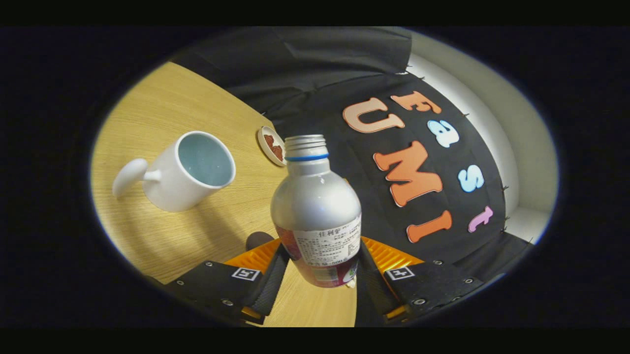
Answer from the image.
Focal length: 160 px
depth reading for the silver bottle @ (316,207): 3.6 in
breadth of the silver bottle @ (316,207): 2.4 in
